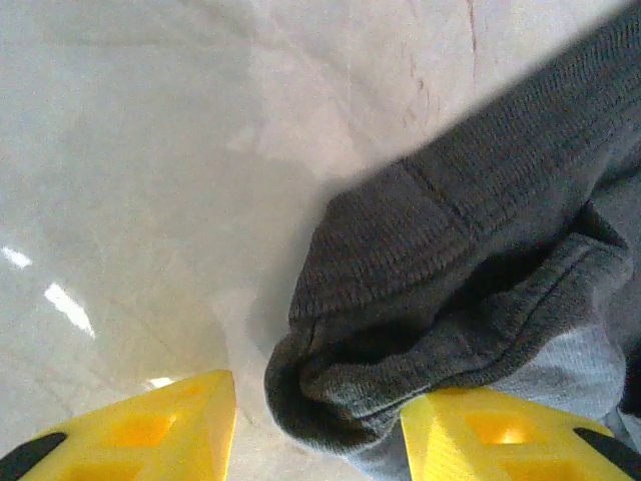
finger-to-dark fabric seen at column 491, row 245 gap - 5 cm.
